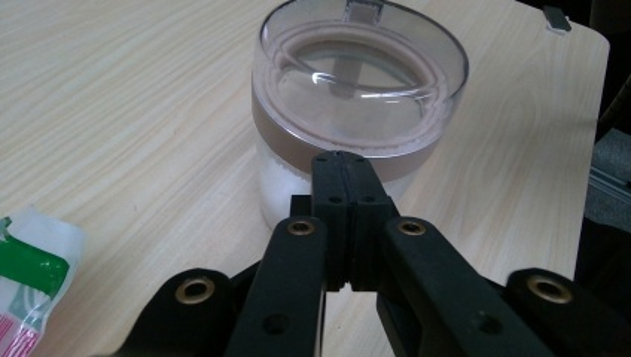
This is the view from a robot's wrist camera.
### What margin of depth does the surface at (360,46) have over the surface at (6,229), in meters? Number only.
0.033

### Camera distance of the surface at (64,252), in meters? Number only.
0.104

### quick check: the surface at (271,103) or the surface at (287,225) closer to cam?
surface at (287,225)

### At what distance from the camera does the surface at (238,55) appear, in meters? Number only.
0.274

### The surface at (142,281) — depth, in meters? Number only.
0.165

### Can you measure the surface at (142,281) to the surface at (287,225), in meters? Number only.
0.127

